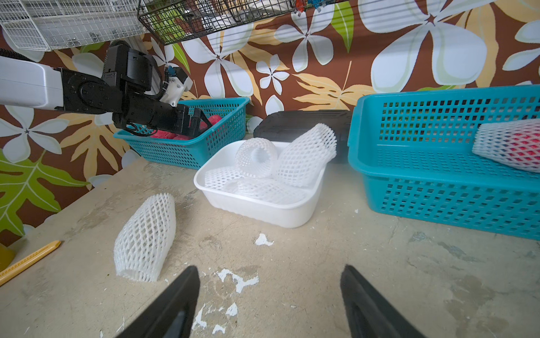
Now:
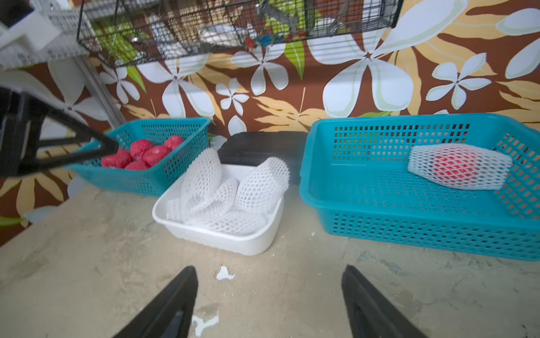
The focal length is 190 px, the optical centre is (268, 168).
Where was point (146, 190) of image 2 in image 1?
[189, 162]
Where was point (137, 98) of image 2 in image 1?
hidden
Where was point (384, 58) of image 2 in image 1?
[451, 20]
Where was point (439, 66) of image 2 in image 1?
[525, 25]
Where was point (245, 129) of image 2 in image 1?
[282, 109]
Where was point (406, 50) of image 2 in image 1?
[483, 8]
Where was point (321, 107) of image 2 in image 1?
[368, 83]
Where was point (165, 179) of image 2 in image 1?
[207, 152]
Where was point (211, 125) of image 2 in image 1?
[248, 105]
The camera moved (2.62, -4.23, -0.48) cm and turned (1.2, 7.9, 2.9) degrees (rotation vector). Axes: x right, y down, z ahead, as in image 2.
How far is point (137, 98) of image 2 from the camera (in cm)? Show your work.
In image 1: hidden, so can't triangulate
Depth ~ 64.0 cm
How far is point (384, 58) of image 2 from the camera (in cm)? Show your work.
In image 1: (451, 20)
Lens distortion: small, but non-square pixels can throw off triangulation
Depth ~ 38.7 cm
